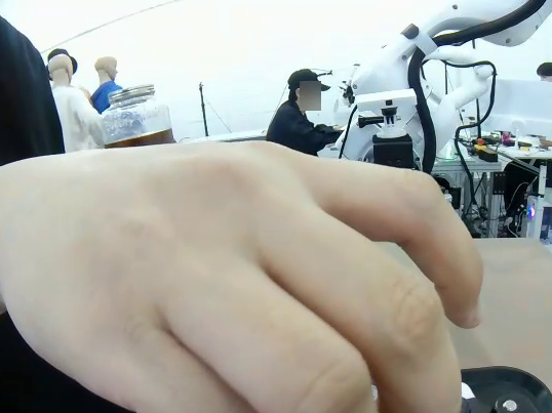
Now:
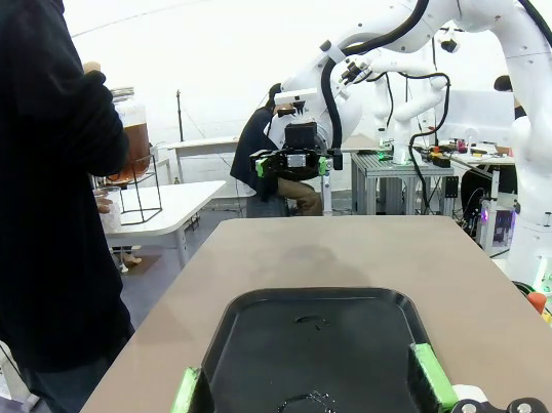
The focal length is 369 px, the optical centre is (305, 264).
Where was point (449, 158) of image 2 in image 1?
[496, 152]
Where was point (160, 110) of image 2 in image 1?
[183, 104]
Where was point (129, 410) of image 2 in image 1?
out of view
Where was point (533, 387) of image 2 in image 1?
out of view
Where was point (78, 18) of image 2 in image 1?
[91, 13]
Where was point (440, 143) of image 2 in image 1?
[483, 135]
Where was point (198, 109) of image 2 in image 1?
[223, 101]
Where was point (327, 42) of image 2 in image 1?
[413, 27]
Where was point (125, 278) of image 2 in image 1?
hidden
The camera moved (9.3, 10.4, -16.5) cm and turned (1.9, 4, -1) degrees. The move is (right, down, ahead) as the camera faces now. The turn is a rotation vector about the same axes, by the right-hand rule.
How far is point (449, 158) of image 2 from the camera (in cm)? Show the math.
Match in image 1: (496, 152)
Lens distortion: too large to triangulate
Depth by eye ≈ 242.9 cm
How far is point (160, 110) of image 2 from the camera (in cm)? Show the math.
Match in image 1: (183, 104)
Lens distortion: too large to triangulate
Depth by eye ≈ 369.2 cm
